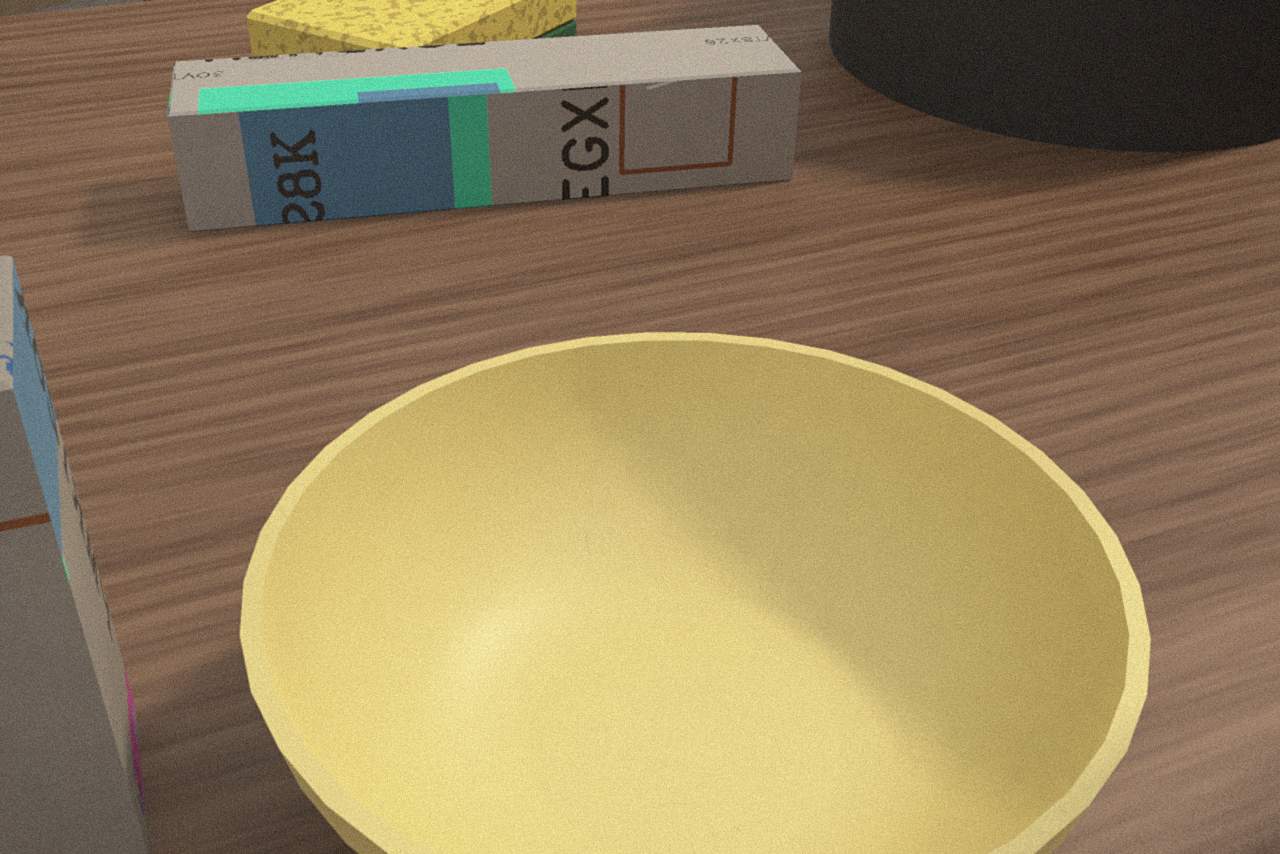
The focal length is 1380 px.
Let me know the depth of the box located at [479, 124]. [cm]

40 cm

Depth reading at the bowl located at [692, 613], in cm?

26 cm

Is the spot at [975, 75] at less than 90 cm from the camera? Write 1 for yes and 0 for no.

1

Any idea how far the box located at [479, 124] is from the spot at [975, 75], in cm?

18 cm

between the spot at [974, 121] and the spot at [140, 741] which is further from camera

the spot at [974, 121]

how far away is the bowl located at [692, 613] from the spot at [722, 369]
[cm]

5 cm

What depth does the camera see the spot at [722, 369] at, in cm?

27 cm

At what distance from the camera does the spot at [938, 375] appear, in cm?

34 cm

